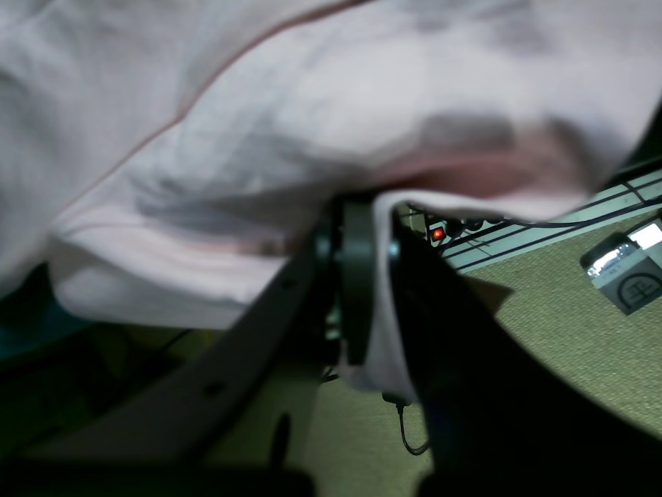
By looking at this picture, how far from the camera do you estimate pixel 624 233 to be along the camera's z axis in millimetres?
631

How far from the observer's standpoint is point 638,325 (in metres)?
0.672

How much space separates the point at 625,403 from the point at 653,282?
0.258m

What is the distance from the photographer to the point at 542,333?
758 millimetres

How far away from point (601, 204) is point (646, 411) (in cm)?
42.0

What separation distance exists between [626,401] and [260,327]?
0.906 m

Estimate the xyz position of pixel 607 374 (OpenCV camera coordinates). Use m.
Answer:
(0.540, 0.246, 0.710)

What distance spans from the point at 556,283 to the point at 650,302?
0.527 ft

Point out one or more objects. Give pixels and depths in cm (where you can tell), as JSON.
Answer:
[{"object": "T-shirt", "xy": [269, 133]}, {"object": "carpet floor", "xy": [623, 388], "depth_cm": 70.0}]

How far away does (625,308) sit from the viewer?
648 millimetres

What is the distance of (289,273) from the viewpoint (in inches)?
3.51

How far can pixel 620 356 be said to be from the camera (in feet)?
2.277

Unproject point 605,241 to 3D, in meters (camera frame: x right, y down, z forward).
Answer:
(0.500, -0.013, 0.662)

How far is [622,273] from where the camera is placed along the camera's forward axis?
0.634 metres

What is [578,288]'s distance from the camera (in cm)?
71.0
